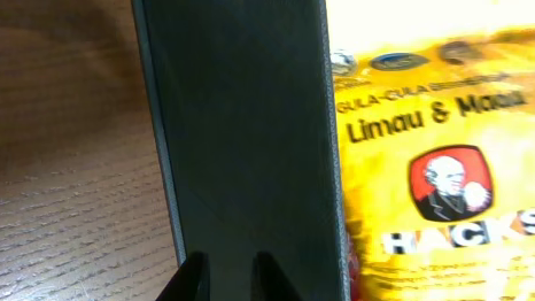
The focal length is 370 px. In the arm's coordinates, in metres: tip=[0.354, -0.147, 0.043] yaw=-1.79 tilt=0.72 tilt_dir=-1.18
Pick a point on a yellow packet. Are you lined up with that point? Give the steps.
Yellow packet: at (443, 161)
Where the gripper would land if lowered vertically: (137, 218)
Gap right in the image: about 0.065 m
Gap up in the image: about 0.026 m
Image right, in the arm's axes = (cos(yaw), sin(yaw)) = (cos(-1.79), sin(-1.79)) = (-0.217, -0.976)
Image up, in the arm's axes = (-sin(yaw), cos(yaw)) = (0.976, -0.217)
Move = gap right * image right + gap up * image up = 0.065 * (-0.217, -0.976) + 0.026 * (0.976, -0.217) = (0.011, -0.069) m
New position = tip + move = (0.354, -0.147) + (0.011, -0.069) = (0.365, -0.216) m
Distance to move = sqrt(0.011^2 + (-0.069)^2) = 0.070 m
Lined up (within 0.02 m)? 0.070 >= 0.02, so no
